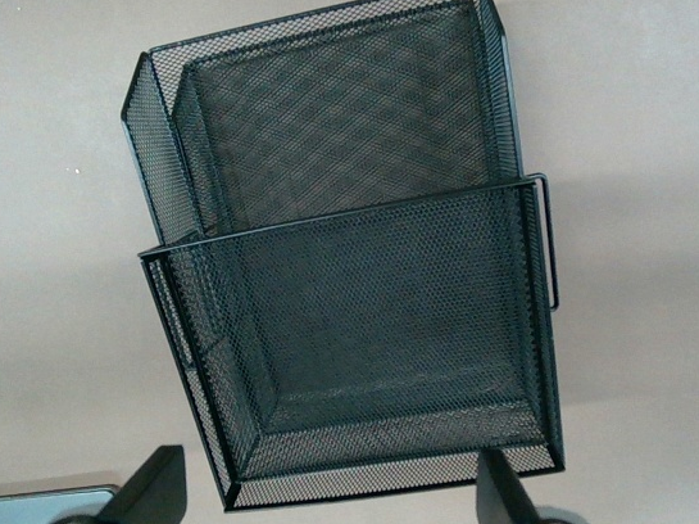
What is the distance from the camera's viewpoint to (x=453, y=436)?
0.38m

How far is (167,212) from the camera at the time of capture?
1.168 ft

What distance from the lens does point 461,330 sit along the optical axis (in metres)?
0.46

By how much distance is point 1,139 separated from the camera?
46.9 centimetres

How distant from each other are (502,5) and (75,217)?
424mm

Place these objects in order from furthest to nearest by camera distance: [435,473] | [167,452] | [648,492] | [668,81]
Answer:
1. [648,492]
2. [668,81]
3. [435,473]
4. [167,452]

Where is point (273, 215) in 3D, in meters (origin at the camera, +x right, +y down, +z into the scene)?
(-0.068, -0.042, 0.458)

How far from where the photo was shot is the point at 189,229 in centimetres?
38.6

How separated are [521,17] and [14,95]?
445 millimetres

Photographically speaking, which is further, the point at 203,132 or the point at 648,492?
the point at 648,492

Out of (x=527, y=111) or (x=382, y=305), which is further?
(x=382, y=305)

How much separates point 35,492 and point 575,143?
0.67m

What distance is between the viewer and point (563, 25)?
0.40m

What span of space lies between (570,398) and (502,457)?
1.259ft

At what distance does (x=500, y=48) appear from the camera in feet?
0.95

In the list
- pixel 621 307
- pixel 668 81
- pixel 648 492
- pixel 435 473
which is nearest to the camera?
pixel 435 473

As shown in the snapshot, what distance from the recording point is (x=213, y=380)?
375 mm

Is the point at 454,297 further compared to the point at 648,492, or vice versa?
the point at 648,492

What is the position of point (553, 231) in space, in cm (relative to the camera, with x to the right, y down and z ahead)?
(18.1, -2.7, 43.5)

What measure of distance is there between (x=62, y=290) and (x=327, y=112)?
1.037 ft

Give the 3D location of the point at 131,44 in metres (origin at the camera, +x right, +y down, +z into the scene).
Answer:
(-0.187, -0.187, 0.437)

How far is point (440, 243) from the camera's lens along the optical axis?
445mm

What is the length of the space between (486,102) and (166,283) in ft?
0.95
